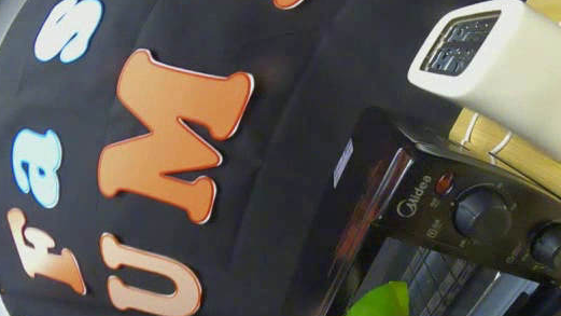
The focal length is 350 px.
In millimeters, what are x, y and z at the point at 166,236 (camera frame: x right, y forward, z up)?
(-276, 787, -187)

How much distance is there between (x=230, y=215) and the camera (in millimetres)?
745

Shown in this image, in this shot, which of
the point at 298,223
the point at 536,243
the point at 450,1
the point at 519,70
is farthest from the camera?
the point at 298,223

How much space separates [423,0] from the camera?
554 millimetres

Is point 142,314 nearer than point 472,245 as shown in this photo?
No

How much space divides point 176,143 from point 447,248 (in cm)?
61.3

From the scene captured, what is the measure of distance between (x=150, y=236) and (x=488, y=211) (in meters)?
0.776

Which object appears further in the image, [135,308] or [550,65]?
[135,308]

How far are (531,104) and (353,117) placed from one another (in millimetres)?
423

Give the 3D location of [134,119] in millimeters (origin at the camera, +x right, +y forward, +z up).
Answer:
(-312, 698, 111)

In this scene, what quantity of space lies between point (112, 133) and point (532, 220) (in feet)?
2.511

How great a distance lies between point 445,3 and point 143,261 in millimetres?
914

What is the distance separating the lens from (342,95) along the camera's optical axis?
2.076 ft

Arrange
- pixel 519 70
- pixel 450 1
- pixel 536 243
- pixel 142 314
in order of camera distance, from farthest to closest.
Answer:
1. pixel 142 314
2. pixel 450 1
3. pixel 519 70
4. pixel 536 243

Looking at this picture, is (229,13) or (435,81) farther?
(229,13)

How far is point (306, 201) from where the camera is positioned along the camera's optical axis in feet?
2.337

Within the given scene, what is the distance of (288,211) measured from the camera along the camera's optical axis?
726 millimetres

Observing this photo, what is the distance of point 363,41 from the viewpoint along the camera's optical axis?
59.7 cm

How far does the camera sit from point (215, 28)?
2.049ft

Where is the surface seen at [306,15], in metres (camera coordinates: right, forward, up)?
(0.022, 0.598, 0.298)

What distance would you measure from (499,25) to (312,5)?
42.7 cm

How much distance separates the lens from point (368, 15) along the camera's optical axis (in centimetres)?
58.0

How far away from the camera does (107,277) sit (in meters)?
0.865
